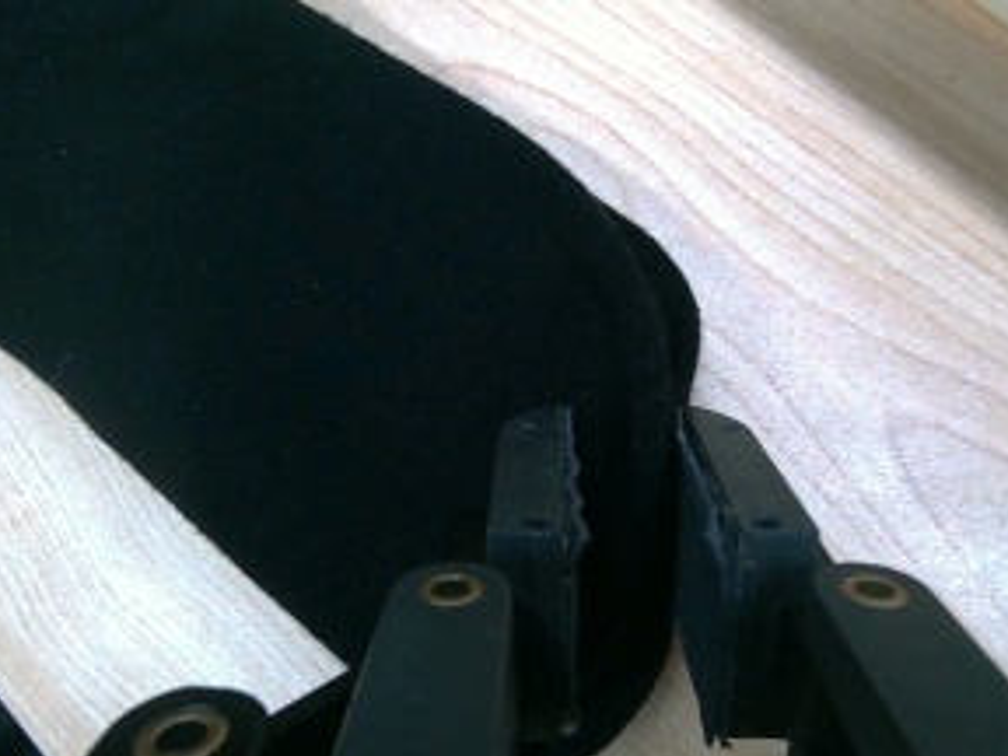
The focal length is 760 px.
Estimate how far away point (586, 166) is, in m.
0.127
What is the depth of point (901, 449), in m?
0.115
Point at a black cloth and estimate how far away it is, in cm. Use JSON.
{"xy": [271, 250], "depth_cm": 11.9}
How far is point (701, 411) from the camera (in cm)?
9.5
